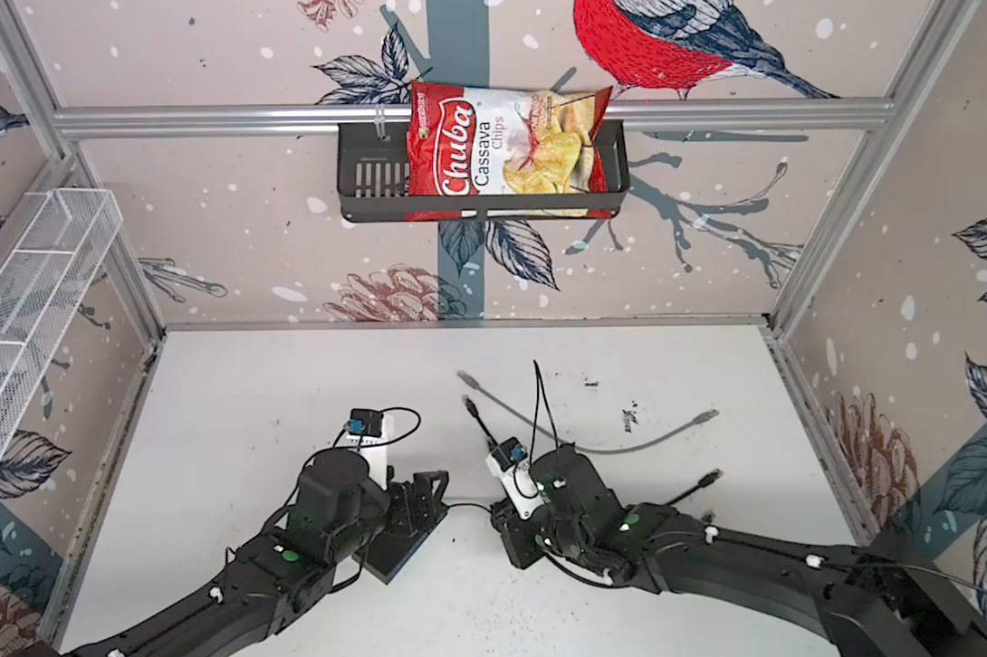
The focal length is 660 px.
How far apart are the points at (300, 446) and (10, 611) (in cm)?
44.2
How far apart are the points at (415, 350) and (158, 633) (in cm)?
85.7
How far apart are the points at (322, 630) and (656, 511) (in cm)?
47.1
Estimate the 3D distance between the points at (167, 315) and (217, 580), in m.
0.83
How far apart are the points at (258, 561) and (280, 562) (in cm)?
2.0
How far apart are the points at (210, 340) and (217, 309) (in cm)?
6.1
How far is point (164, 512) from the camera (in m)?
1.00
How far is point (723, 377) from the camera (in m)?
1.17
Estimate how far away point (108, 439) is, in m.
1.14
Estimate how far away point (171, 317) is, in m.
1.27
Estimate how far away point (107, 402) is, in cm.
115.1
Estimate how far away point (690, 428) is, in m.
1.09
